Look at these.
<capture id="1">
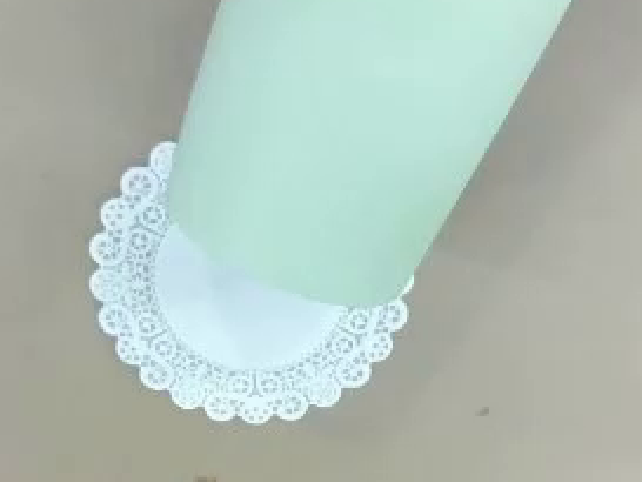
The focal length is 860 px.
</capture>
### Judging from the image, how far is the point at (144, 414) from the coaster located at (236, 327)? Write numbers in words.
Four centimetres

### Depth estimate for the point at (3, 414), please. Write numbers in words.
Twenty-six centimetres

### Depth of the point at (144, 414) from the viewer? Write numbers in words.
Twenty-six centimetres

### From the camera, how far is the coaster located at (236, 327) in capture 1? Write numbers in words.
Twenty-five centimetres

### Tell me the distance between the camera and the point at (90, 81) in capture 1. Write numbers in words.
Twenty-three centimetres

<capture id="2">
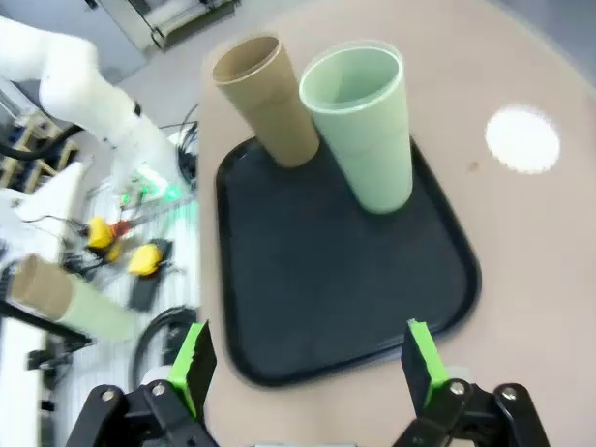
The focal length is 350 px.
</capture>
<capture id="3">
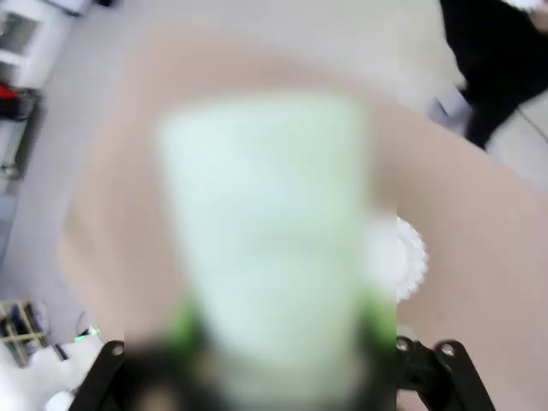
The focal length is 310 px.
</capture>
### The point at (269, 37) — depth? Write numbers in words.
One hundred fifty centimetres

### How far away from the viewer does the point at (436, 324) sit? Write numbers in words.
Twenty-eight centimetres

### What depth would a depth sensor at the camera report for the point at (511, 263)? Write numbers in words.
Twenty-four centimetres

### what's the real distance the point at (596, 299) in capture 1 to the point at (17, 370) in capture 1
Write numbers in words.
Eighteen centimetres

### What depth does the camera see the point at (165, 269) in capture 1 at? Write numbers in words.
Twenty-five centimetres

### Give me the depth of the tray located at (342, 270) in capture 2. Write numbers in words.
Thirty-five centimetres

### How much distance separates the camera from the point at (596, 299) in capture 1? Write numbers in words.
Twenty-four centimetres

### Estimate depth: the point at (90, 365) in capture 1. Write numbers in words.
Twenty-six centimetres

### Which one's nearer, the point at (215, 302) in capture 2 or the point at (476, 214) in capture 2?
The point at (476, 214) in capture 2

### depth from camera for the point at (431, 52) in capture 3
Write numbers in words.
One hundred eight centimetres

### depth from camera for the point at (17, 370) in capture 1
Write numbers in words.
Twenty-six centimetres

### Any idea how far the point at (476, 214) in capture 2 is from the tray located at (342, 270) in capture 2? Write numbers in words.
Fifteen centimetres

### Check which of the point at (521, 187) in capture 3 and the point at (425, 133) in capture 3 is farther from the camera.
The point at (425, 133) in capture 3

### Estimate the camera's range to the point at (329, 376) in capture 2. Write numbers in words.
Thirty centimetres

